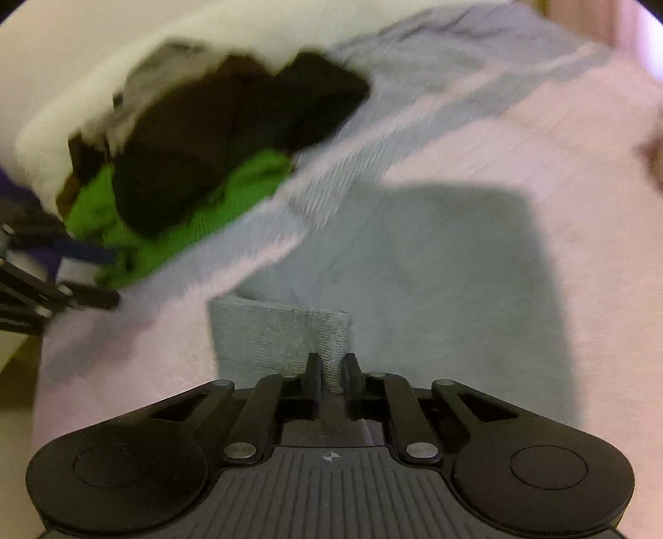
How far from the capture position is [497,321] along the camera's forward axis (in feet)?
0.626

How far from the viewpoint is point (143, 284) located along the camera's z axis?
29.2 centimetres

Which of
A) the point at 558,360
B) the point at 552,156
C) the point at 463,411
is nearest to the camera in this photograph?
the point at 463,411

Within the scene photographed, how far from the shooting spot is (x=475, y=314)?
199 mm

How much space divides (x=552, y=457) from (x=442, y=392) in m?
0.039

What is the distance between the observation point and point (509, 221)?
0.233 meters

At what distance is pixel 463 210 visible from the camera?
0.252 m

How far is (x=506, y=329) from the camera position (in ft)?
0.608

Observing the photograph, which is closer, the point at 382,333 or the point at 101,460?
the point at 101,460

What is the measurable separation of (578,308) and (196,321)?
12.59 inches

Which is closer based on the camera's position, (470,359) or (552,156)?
(470,359)

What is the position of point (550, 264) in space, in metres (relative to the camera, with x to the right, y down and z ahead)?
(0.189, -0.017, 0.199)

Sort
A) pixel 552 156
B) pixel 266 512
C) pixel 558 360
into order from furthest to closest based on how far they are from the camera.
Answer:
pixel 552 156
pixel 558 360
pixel 266 512

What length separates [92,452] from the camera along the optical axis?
0.045 m

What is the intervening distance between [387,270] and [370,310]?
0.122 feet

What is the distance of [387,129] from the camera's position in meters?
0.335

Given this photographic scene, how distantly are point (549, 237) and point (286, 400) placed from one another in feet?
0.844

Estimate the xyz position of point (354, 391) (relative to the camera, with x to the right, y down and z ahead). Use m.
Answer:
(0.011, 0.034, 0.092)

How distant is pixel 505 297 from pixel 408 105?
0.299 metres

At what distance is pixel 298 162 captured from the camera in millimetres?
328

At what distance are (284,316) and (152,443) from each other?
83mm

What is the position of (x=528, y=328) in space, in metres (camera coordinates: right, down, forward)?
(0.148, 0.031, 0.180)

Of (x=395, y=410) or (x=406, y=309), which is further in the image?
(x=406, y=309)
